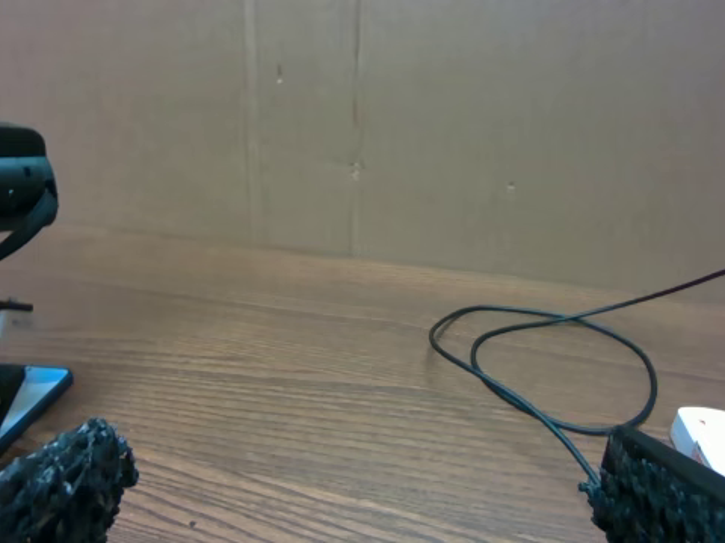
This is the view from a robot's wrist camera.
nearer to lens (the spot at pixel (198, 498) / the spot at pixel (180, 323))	the spot at pixel (198, 498)
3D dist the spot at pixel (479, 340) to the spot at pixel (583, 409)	11.6 centimetres
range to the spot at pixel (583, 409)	38.4 centimetres
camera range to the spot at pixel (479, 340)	47.3 centimetres
